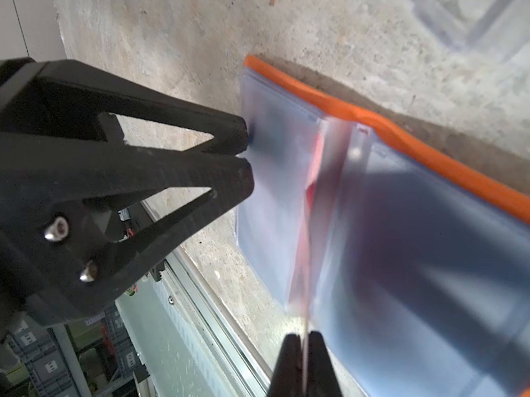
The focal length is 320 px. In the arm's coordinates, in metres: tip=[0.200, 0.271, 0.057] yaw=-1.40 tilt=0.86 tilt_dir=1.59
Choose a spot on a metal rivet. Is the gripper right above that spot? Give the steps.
Metal rivet: at (57, 229)
Spot straight below the gripper: (369, 291)
Error right in the image ≈ -0.060 m
Error up in the image ≈ 0.031 m
Image right, in the arm's axes = (cos(yaw), sin(yaw)) = (cos(-1.40), sin(-1.40)) = (0.170, -0.985)
Image up, in the arm's axes = (-sin(yaw), cos(yaw)) = (0.985, 0.170)
Move = error right × image right + error up × image up = -0.060 × (0.170, -0.985) + 0.031 × (0.985, 0.170) = (0.020, 0.064) m
New position = tip + move = (0.200, 0.271) + (0.020, 0.064) = (0.220, 0.335) m
Distance to move = √(0.020² + 0.064²) = 0.067 m
Lined up (within 0.02 m)? 0.067 ≥ 0.02, so no
